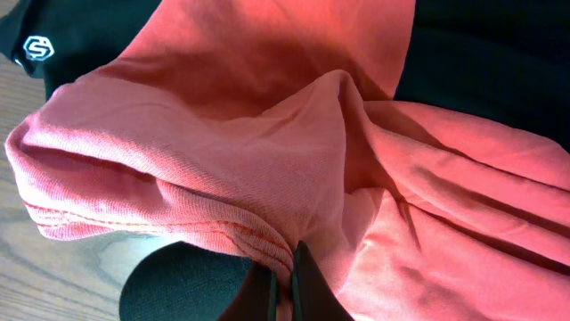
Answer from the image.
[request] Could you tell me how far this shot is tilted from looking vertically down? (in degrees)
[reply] 12
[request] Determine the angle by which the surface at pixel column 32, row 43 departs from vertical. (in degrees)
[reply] 87
